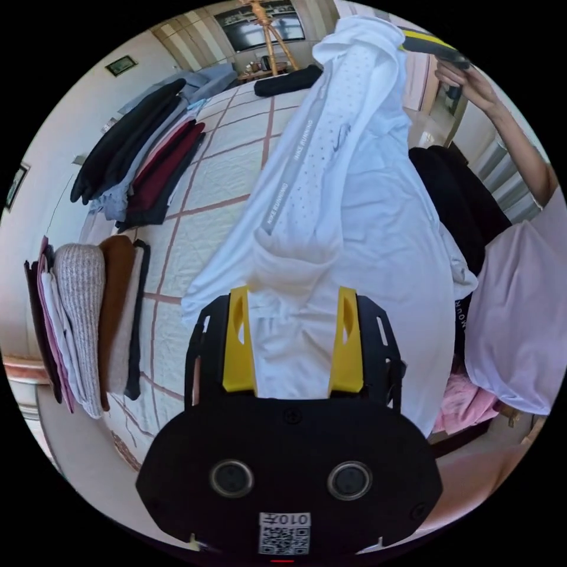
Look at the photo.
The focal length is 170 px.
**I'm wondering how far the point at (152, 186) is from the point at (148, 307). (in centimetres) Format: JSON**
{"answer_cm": 28.3}

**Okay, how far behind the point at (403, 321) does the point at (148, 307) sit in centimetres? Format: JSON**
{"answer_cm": 9.9}

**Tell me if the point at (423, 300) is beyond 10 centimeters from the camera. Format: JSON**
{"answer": true}

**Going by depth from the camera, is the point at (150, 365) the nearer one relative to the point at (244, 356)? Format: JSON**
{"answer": false}

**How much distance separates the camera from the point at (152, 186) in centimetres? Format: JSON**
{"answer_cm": 26.8}

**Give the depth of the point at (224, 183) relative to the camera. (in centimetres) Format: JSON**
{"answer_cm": 28.8}

